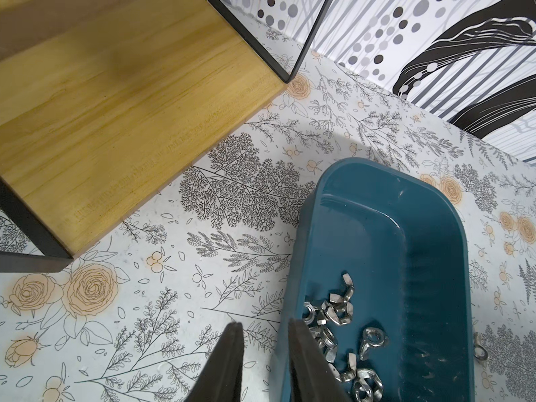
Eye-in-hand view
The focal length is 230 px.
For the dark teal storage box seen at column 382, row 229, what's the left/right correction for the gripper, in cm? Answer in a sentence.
Relative to the jaws, the side-to-side position of the dark teal storage box seen at column 382, row 229 is 14.6 cm right.

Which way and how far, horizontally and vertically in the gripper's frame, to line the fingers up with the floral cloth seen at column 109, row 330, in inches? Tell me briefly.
You'd move 4.8 in left and 3.2 in down.

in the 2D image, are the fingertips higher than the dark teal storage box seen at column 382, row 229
No.

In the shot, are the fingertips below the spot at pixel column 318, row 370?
No.

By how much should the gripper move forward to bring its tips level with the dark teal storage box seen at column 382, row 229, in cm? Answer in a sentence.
The fingertips would draw level with the dark teal storage box seen at column 382, row 229 after a forward move of 16.5 cm.

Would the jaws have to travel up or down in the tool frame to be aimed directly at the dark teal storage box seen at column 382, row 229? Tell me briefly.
Move the gripper down.

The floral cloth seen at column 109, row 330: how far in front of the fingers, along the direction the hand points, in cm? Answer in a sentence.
The forward distance from the fingertips along the gripper's pointing direction to the floral cloth seen at column 109, row 330 is 5.7 cm.

